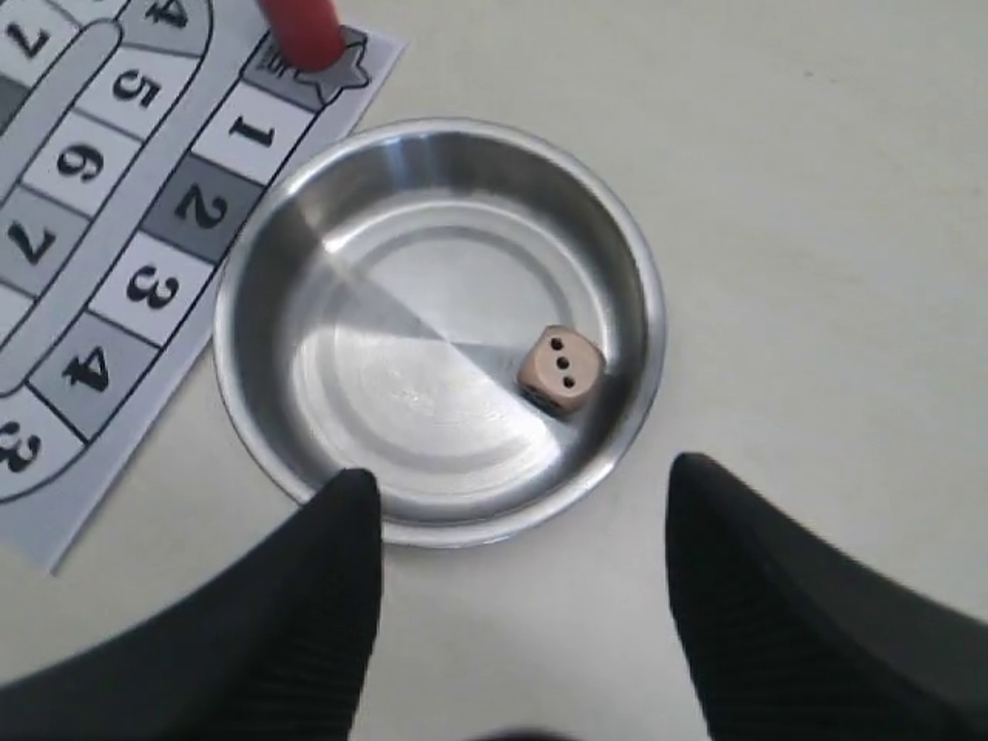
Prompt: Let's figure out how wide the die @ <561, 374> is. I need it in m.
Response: 0.030 m

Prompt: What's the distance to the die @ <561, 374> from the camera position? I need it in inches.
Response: 12.2 in

